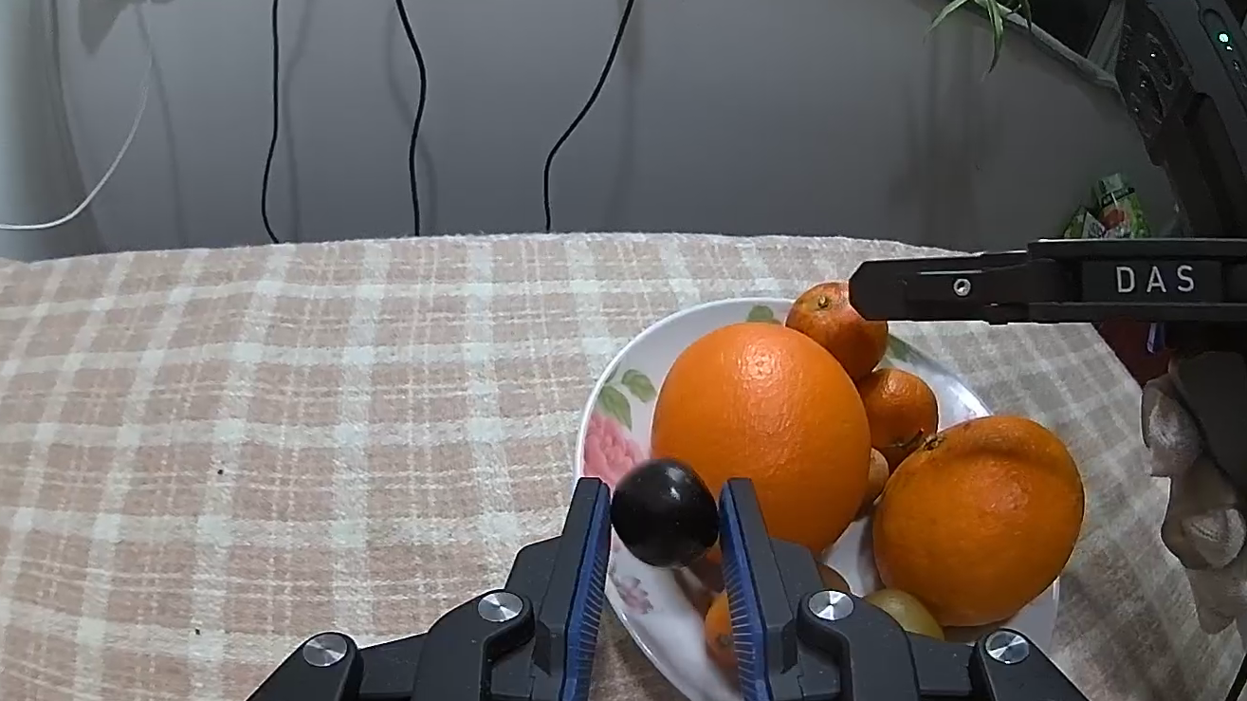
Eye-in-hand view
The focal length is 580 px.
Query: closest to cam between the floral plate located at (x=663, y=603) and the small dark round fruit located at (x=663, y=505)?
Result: The small dark round fruit.
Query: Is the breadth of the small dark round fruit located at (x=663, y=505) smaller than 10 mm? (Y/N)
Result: N.
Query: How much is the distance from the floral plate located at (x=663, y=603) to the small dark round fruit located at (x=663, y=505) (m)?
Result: 0.045 m.
